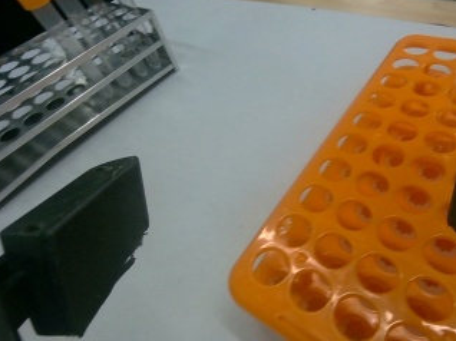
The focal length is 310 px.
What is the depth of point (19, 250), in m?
0.055
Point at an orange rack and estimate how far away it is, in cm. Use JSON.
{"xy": [356, 270], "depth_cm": 14.2}
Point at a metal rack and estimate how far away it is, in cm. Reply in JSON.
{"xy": [39, 101], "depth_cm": 30.0}
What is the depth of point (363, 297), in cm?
13.5
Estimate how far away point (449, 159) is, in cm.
17.0
